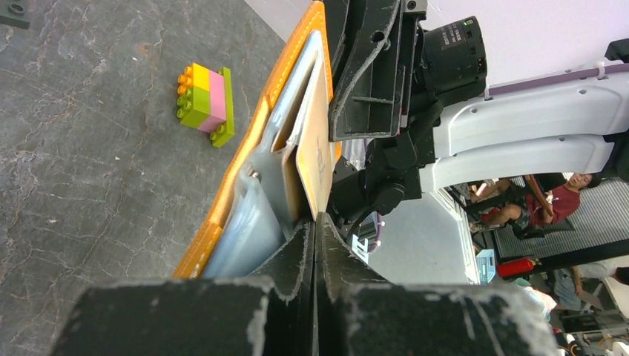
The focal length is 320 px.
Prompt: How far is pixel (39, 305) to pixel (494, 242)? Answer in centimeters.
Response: The distance is about 434.3 cm.

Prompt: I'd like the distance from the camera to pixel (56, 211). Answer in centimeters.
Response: 23.4 cm from the camera.

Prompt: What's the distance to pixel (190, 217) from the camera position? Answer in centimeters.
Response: Close to 31.1 cm.

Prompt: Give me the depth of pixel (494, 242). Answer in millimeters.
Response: About 3837 mm.

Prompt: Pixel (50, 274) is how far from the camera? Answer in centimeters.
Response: Approximately 21.7 cm.

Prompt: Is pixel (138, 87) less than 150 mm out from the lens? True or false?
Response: False.

